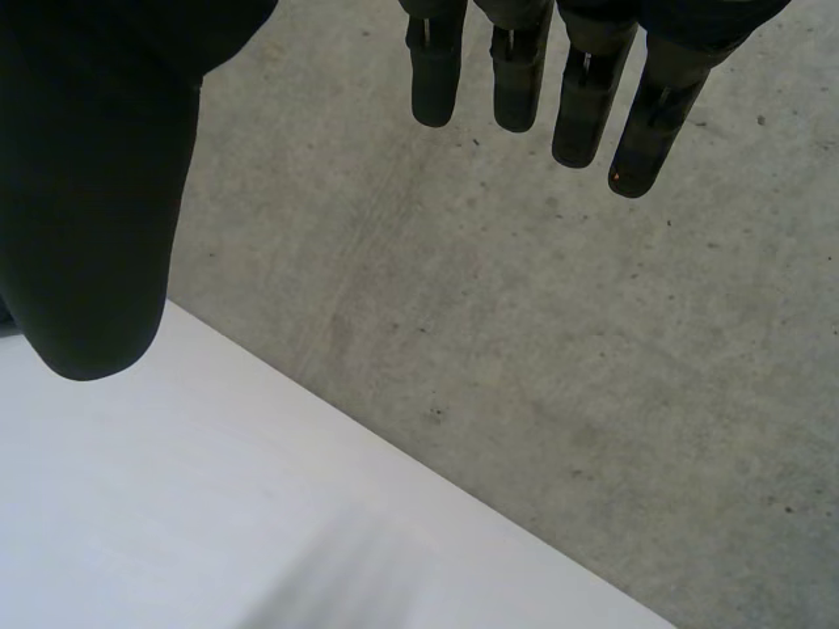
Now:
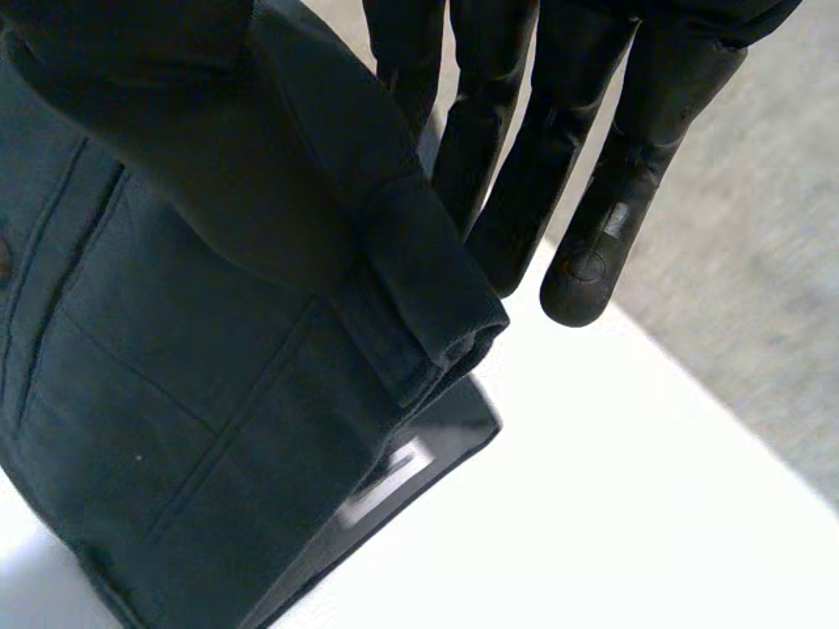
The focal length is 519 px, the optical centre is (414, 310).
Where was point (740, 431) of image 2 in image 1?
[573, 570]
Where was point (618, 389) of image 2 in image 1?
[443, 568]
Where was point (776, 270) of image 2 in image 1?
[555, 412]
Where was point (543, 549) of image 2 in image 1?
out of view
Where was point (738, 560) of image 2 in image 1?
out of view
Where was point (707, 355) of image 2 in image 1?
[526, 501]
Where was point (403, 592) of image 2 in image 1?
out of view
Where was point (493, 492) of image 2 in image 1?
out of view
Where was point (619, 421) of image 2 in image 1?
[448, 605]
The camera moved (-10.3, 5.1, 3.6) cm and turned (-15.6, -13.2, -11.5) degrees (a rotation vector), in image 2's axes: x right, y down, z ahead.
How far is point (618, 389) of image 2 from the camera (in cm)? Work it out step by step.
Match in image 1: (443, 568)
Lens distortion: small
With the camera's turn undone = (443, 568) rotated by (15.6, 13.2, 11.5) degrees = (522, 426)
Shift in x = 522 − 618 = -96 px
Pixels from centre = 522 − 414 = 108 px
Depth = (focal length × move right − pixels from centre × move ahead) / shift = (519 × (-10.3) − 108 × 3.6) / (-96) = (-5345.7 − 388.8) / (-96) = -5734.5 / (-96) = 59.7 cm
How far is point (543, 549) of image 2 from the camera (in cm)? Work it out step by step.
Match in image 1: out of view, so can't triangulate
Depth by eye ≈ 42.9 cm
